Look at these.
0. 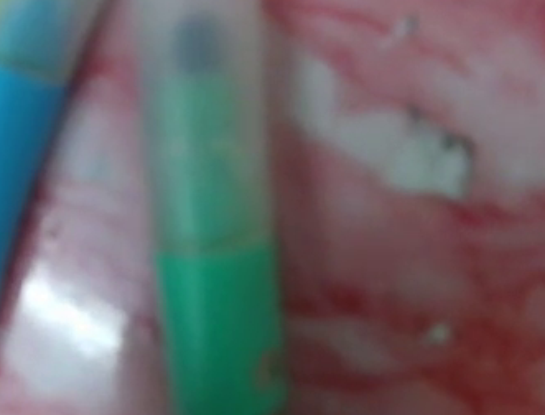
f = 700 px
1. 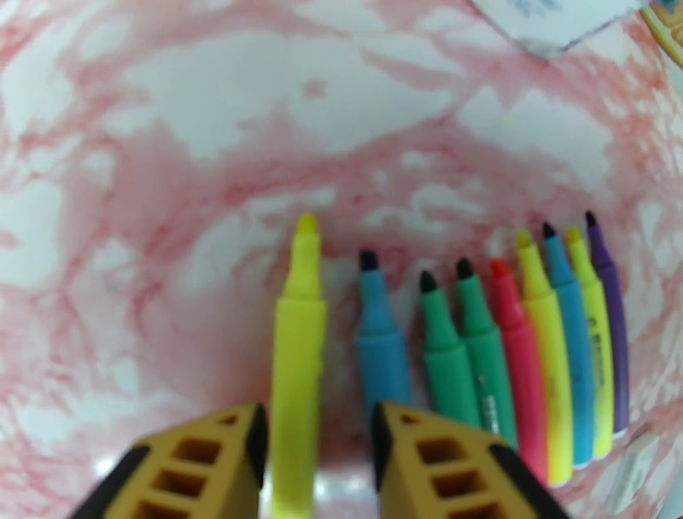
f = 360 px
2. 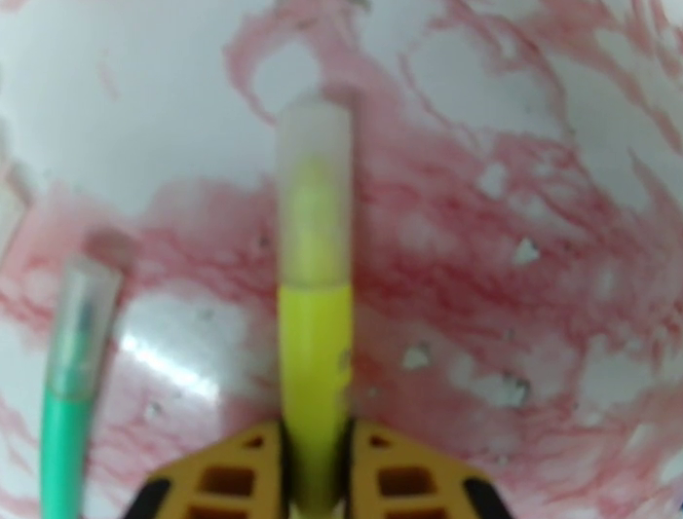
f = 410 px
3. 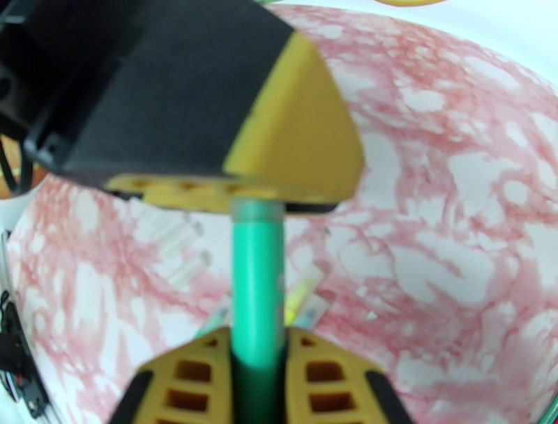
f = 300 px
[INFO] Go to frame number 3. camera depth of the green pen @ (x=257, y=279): 7 centimeters
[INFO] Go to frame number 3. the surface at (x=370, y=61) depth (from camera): 30 centimeters
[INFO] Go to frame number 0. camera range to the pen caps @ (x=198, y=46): 8 centimeters
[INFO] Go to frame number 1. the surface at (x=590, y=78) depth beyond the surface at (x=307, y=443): 5 centimeters
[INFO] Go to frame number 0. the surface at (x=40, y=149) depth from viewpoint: 8 centimeters
